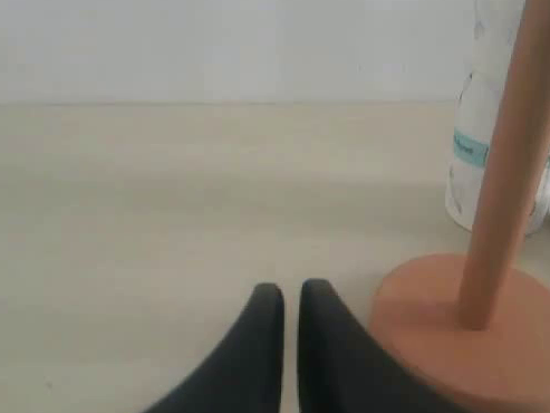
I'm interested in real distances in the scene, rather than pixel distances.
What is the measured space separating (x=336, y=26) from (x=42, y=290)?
0.419 meters

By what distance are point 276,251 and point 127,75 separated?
1.154 ft

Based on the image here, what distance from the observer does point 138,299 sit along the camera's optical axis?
0.394 metres

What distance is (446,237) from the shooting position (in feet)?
1.459

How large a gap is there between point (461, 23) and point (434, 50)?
4.0cm

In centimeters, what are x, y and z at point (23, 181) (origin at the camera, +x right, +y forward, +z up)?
(-24.1, 54.1, 2.4)

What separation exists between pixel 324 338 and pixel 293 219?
38.2cm

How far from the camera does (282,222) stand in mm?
468

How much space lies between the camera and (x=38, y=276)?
1.374 ft

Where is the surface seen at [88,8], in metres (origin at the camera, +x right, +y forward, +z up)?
(-0.208, 0.623, 0.221)

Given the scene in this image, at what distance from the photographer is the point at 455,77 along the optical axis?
25.88 inches

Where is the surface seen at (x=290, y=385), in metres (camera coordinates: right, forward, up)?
(0.009, 0.327, -0.106)

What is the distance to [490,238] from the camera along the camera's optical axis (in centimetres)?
28.5

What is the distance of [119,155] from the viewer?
1.902ft

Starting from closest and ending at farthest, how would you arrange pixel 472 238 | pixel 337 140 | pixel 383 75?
pixel 472 238 < pixel 337 140 < pixel 383 75

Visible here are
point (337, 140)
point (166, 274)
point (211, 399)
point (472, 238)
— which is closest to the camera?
point (211, 399)

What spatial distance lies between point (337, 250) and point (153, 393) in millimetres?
177

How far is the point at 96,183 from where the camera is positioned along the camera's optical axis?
20.96 inches

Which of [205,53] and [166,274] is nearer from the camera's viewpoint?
[166,274]

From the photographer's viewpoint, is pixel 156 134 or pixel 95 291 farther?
pixel 156 134

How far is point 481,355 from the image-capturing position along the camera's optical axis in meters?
0.312

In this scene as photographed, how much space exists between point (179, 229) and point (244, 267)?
0.078 meters
